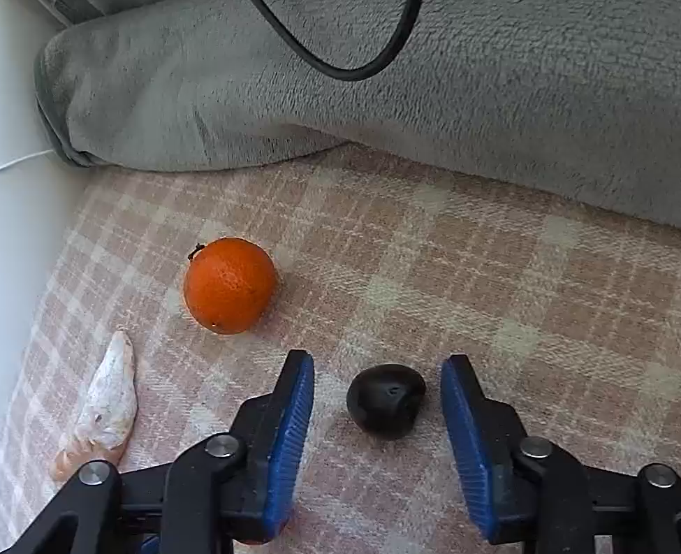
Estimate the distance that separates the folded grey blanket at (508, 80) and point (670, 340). Roughly 8.9 centimetres.
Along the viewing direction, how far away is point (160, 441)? Roughly 17.4 centimetres from the viewpoint.
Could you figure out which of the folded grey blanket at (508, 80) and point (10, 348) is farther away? Probably point (10, 348).
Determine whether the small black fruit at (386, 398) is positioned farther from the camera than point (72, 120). no
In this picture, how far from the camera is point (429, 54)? I'd say 10.4 centimetres.
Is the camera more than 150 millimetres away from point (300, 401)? no
